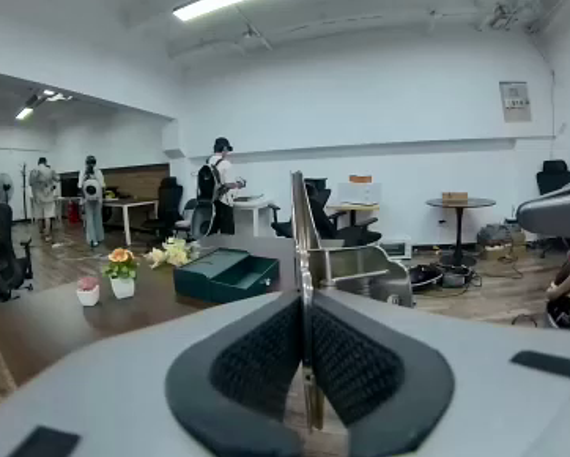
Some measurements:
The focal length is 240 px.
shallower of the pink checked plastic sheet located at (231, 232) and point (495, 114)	pink checked plastic sheet not visible
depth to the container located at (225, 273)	0.76 metres
